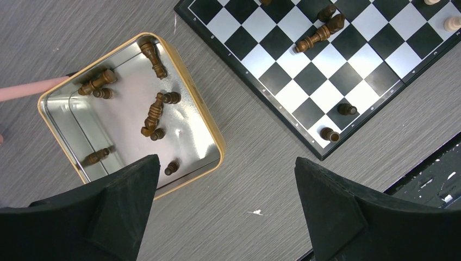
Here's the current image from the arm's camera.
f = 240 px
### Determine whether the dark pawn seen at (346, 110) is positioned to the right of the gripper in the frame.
Yes.

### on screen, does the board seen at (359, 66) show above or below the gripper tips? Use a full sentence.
In the photo, the board seen at (359, 66) is above the gripper tips.

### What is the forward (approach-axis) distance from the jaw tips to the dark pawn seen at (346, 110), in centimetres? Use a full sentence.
The dark pawn seen at (346, 110) lies ahead of the gripper tips, along the gripper axis, by 12.5 centimetres.

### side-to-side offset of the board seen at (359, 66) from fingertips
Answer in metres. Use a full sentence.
Compared with the fingertips, the board seen at (359, 66) sits off to the side by 0.167 metres right.

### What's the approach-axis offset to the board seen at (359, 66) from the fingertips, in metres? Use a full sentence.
Counting only the direction the gripper points, the board seen at (359, 66) is ahead of the jaw tips by 0.170 metres.

